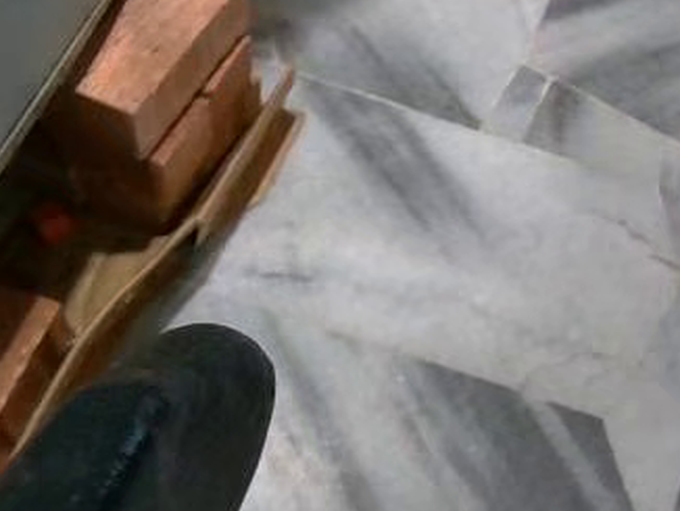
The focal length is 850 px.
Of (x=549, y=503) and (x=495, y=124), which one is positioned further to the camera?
(x=495, y=124)

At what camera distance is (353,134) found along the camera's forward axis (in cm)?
97.9

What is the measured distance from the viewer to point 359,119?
0.991m

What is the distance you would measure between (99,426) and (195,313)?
79.0 cm

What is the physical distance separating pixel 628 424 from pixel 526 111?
0.405 metres

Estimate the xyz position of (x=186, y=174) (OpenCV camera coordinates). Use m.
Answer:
(-0.144, -0.077, 0.845)

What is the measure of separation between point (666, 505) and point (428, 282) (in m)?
0.329

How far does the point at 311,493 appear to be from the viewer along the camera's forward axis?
2.512 feet

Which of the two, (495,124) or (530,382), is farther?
(495,124)

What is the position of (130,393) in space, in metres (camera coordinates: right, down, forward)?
(-0.018, 0.012, 0.076)

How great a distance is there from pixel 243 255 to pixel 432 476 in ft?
0.977

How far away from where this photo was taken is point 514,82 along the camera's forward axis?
1.039 metres

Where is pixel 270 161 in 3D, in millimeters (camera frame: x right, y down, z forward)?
(-72, -101, 945)

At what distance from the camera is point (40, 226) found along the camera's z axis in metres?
0.876

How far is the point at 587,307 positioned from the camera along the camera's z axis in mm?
880

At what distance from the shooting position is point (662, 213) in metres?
0.948

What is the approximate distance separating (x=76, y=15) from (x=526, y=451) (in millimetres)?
549

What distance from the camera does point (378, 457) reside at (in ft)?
2.581

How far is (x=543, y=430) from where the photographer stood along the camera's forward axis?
2.651 ft

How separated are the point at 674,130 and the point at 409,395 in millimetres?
496

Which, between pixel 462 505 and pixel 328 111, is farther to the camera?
pixel 328 111
